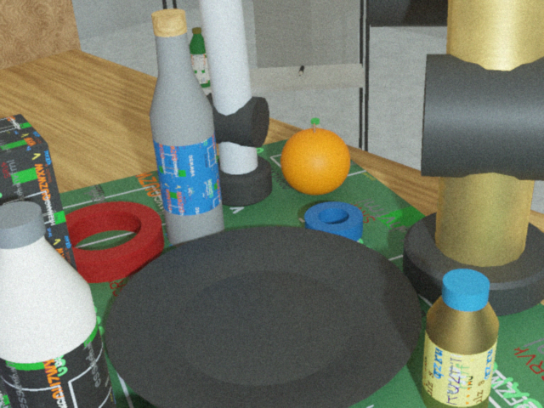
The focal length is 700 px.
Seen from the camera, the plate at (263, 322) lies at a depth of 59.6cm.
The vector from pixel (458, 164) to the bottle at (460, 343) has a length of 15.1cm.
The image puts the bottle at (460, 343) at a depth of 46.0cm.
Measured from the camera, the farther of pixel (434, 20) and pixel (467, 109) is pixel (434, 20).
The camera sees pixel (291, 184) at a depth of 77.5cm.
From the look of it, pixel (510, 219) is 57.5cm from the camera.
